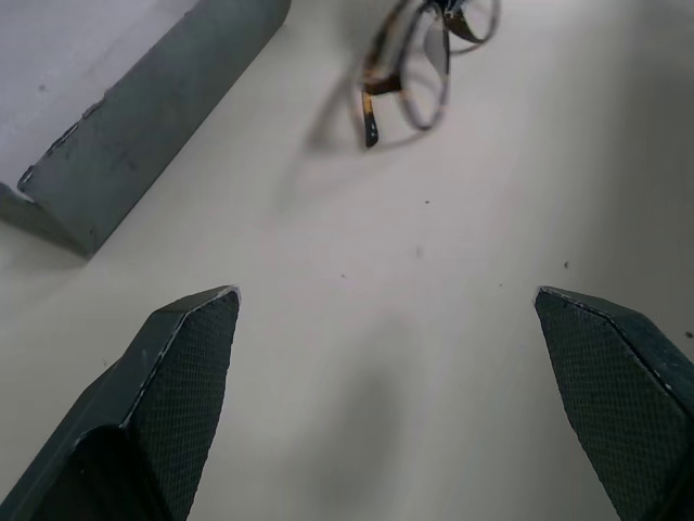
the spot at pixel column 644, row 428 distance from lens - 0.06 meters
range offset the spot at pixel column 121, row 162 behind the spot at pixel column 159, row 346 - 0.09 meters
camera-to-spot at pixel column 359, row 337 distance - 0.15 meters
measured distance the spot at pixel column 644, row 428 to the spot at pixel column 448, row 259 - 0.10 meters
